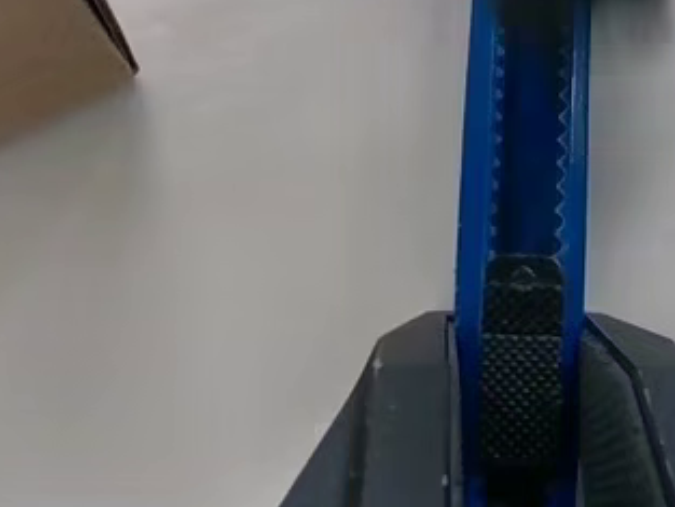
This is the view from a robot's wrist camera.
I want to know how far pixel (650, 234) is from the camera. (Unit: cm)
10.2
Guess how far pixel (462, 393) is from the lens. (Unit: cm)
9.2
Estimate the real-world distance between pixel (660, 231) and the blue cutter at (518, 199). (Unit: cm)
1.9
distance pixel (328, 59) and pixel (650, 234)
(Unit: cm)
4.7
How much distance separates the camera from the blue cutter at (518, 199)? (Unit: cm)
9.9
Depth estimate for pixel (648, 449), please. (Unit: cm)
6.6
Give me the direct distance from pixel (475, 449) to pixel (462, 393). (Unit: cm)
0.6
